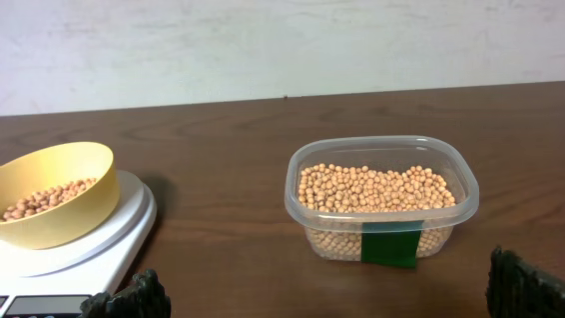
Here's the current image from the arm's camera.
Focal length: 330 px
Question: how far forward must the claw go to be level with the scale seen at (52, 278)
Answer: 142 mm

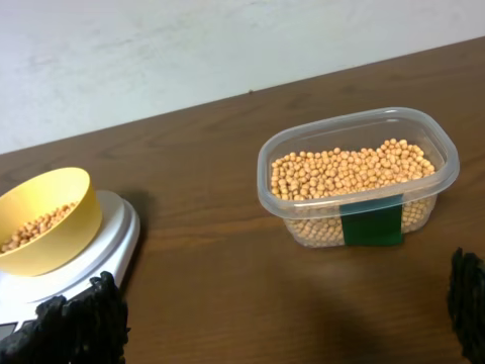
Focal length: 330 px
Question: how far forward must the claw go to be level with the scale seen at (0, 311)
Answer: 149 mm

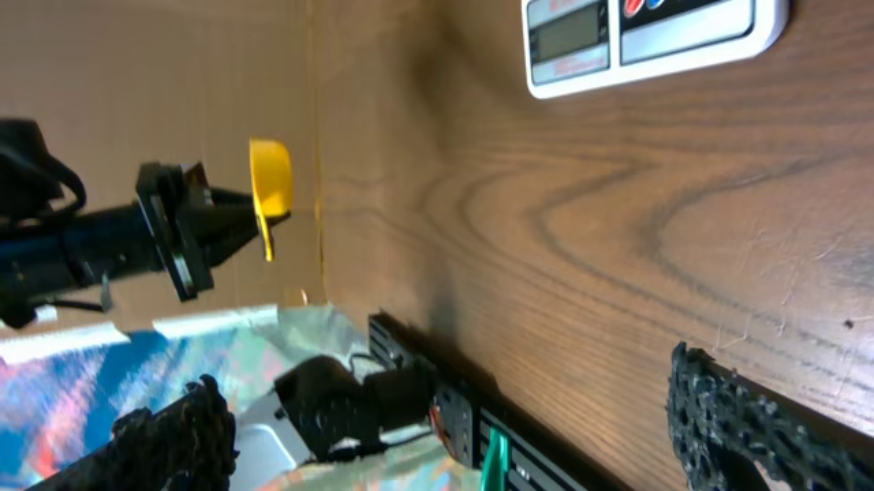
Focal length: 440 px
Question: how far forward must the claw go to be level with the scale seen at (602, 42)
Answer: 199 mm

